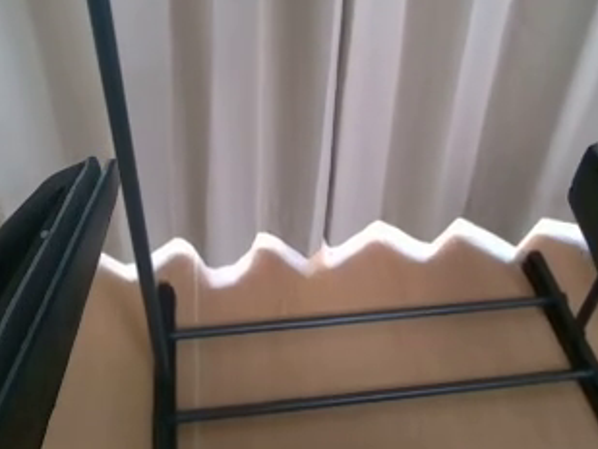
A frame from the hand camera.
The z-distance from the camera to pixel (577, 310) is 1.274 m.
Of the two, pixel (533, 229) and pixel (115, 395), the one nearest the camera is pixel (115, 395).
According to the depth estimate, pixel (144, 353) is 1.175 m from the camera.
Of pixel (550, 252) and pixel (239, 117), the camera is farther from pixel (550, 252).
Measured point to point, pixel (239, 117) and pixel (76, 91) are 0.262 m apart.
